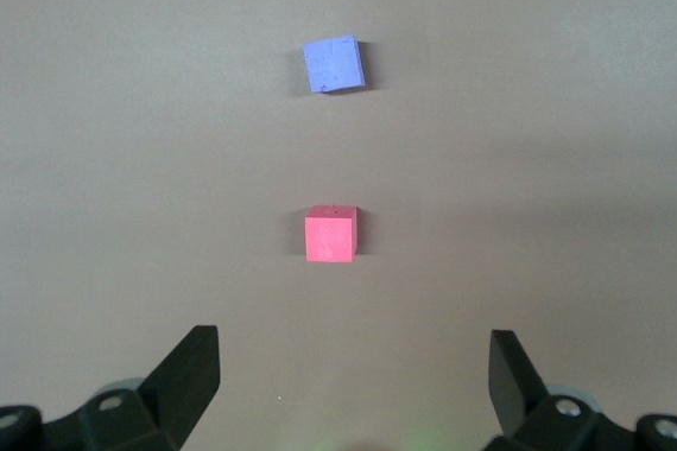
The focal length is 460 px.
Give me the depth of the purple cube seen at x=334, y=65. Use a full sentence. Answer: The purple cube seen at x=334, y=65 has a depth from the camera of 54.5 cm.
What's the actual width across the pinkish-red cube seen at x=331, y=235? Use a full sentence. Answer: Edge to edge, the pinkish-red cube seen at x=331, y=235 spans 6.8 cm.
